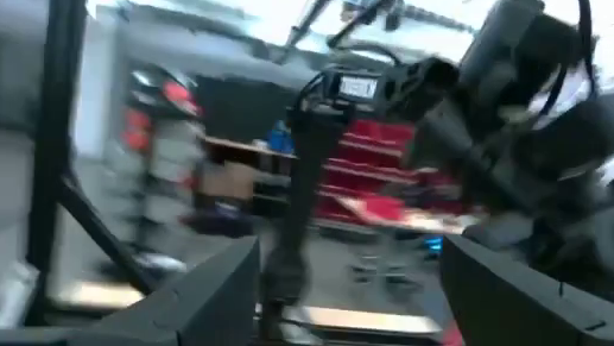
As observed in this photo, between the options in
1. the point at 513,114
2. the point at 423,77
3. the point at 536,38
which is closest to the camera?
the point at 536,38

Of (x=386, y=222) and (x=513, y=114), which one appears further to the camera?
(x=386, y=222)

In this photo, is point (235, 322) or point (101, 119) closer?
point (235, 322)

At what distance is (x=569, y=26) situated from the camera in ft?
0.776

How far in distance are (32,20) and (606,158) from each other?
4.477 m

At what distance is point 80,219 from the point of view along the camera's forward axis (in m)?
0.569

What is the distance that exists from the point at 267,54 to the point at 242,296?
411.6 cm

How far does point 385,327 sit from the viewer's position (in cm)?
75.4

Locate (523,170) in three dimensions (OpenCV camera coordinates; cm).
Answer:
(13.7, -0.1, 24.2)

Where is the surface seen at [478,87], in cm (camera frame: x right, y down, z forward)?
(12.0, -6.0, 27.0)

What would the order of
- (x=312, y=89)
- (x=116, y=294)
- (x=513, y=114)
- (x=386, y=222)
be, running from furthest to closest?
(x=386, y=222)
(x=116, y=294)
(x=312, y=89)
(x=513, y=114)

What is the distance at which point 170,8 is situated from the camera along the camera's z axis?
371.6cm

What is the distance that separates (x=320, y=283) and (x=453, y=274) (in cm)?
323.2

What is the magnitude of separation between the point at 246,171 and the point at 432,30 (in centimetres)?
198.4

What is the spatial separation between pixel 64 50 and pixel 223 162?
9.006ft

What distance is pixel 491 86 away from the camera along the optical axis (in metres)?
0.262

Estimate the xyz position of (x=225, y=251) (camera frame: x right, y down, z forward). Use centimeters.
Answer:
(-1.9, 1.9, 9.2)

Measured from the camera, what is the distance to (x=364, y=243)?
14.995 feet

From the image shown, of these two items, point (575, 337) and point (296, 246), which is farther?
point (296, 246)

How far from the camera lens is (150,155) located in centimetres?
275.8

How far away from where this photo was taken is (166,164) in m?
2.837

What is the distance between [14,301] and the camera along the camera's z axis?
522 millimetres

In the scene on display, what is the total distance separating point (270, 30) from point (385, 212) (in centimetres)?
239.3
